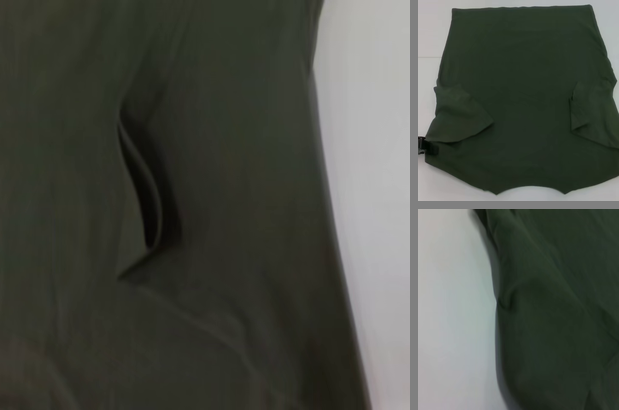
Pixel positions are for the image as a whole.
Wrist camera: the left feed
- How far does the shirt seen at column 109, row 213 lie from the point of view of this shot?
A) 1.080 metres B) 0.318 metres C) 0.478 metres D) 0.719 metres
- B
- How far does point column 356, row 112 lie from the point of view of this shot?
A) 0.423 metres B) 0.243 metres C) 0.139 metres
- B
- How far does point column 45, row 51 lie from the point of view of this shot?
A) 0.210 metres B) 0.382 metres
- B
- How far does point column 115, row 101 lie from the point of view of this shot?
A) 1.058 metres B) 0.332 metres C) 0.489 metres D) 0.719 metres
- B
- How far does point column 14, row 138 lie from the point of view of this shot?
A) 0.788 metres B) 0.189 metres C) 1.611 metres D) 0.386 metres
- D
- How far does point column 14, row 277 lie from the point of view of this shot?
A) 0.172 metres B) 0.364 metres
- B
